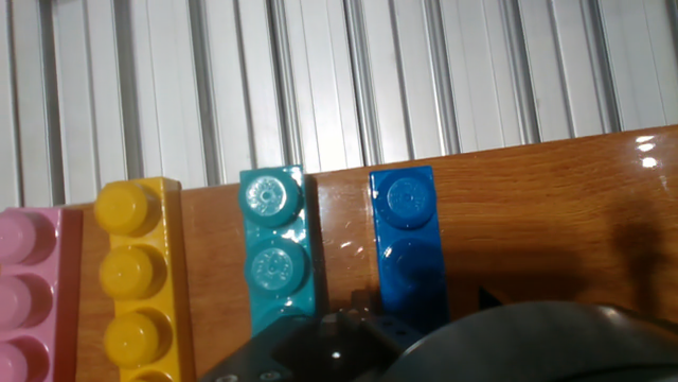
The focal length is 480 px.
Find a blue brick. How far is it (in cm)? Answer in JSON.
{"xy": [410, 261], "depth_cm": 21.7}
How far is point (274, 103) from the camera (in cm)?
27.6
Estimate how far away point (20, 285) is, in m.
0.232
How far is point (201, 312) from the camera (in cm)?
26.4
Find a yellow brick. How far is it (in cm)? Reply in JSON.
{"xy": [138, 206], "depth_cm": 23.2}
